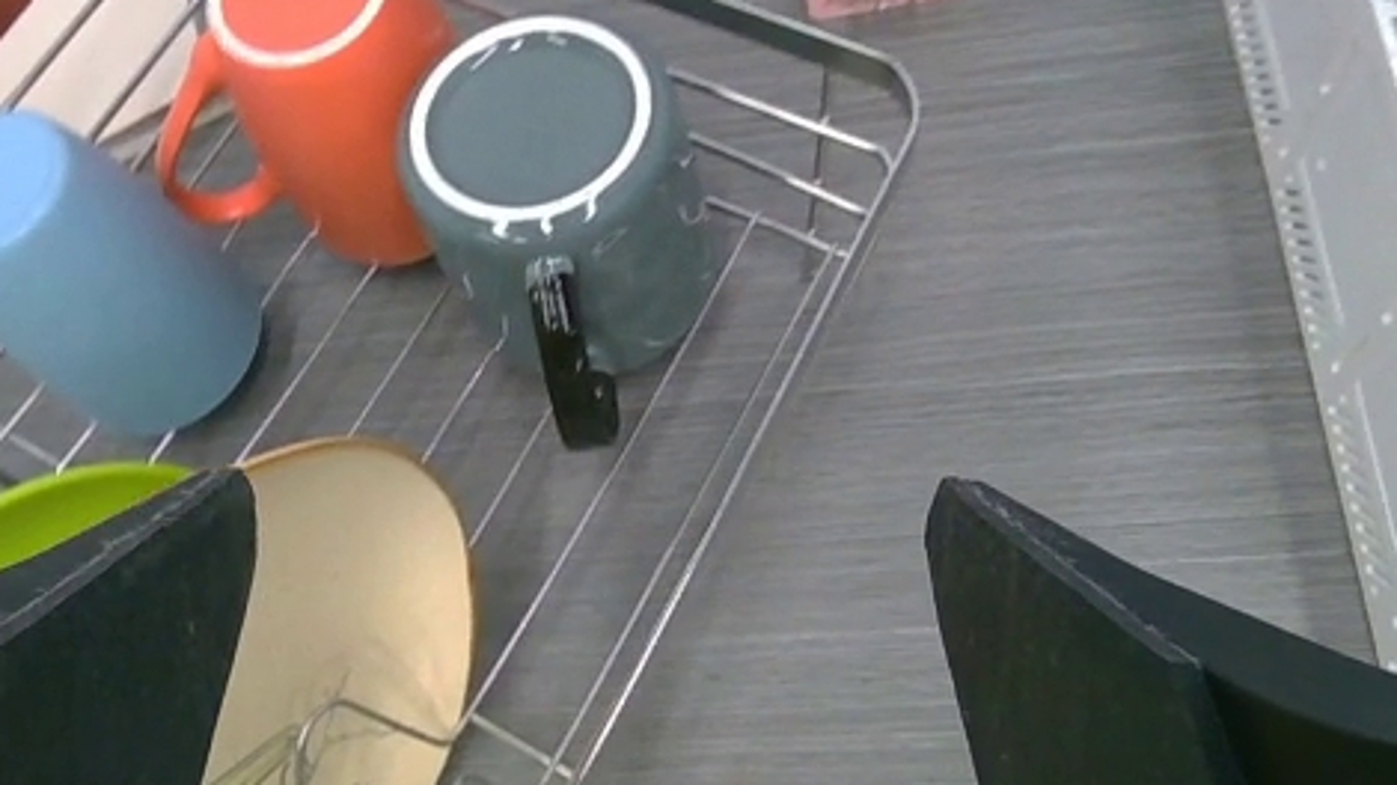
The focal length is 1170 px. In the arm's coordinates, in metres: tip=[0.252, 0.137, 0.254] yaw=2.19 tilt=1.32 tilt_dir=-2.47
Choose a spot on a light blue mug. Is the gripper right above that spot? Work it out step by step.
Light blue mug: at (63, 254)
Spot straight below the gripper: (756, 752)
Gap right in the picture: about -0.179 m
Gap up in the picture: about 0.124 m
Picture right, in the arm's axes = (cos(yaw), sin(yaw)) = (cos(2.19), sin(2.19)) = (-0.580, 0.814)
Picture up, in the arm's axes = (-sin(yaw), cos(yaw)) = (-0.814, -0.580)
Move = gap right * picture right + gap up * picture up = -0.179 * (-0.580, 0.814) + 0.124 * (-0.814, -0.580) = (0.003, -0.218) m
Goal = tip + move = (0.252, 0.137) + (0.003, -0.218) = (0.255, -0.081) m
Distance to move = sqrt(0.003^2 + (-0.218)^2) = 0.218 m
Lined up (within 0.02 m)? 0.218 >= 0.02, so no
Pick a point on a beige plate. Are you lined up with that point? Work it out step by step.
Beige plate: at (361, 578)
Spot straight below the gripper: (756, 752)
Gap right in the picture: about -0.089 m
Gap up in the picture: about 0.032 m
Picture right, in the arm's axes = (cos(yaw), sin(yaw)) = (cos(2.19), sin(2.19)) = (-0.580, 0.814)
Picture up, in the arm's axes = (-sin(yaw), cos(yaw)) = (-0.814, -0.580)
Move = gap right * picture right + gap up * picture up = -0.089 * (-0.580, 0.814) + 0.032 * (-0.814, -0.580) = (0.026, -0.091) m
Goal = tip + move = (0.252, 0.137) + (0.026, -0.091) = (0.278, 0.046) m
Distance to move = sqrt(0.026^2 + (-0.091)^2) = 0.095 m
Lined up (within 0.02 m)? 0.095 >= 0.02, so no
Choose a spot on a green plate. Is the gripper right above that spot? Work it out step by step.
Green plate: at (46, 512)
Spot straight below the gripper: (756, 752)
Gap right in the picture: about -0.165 m
Gap up in the picture: about 0.045 m
Picture right, in the arm's axes = (cos(yaw), sin(yaw)) = (cos(2.19), sin(2.19)) = (-0.580, 0.814)
Picture up, in the arm's axes = (-sin(yaw), cos(yaw)) = (-0.814, -0.580)
Move = gap right * picture right + gap up * picture up = -0.165 * (-0.580, 0.814) + 0.045 * (-0.814, -0.580) = (0.059, -0.160) m
Goal = tip + move = (0.252, 0.137) + (0.059, -0.160) = (0.311, -0.023) m
Distance to move = sqrt(0.059^2 + (-0.160)^2) = 0.171 m
Lined up (within 0.02 m)? 0.171 >= 0.02, so no
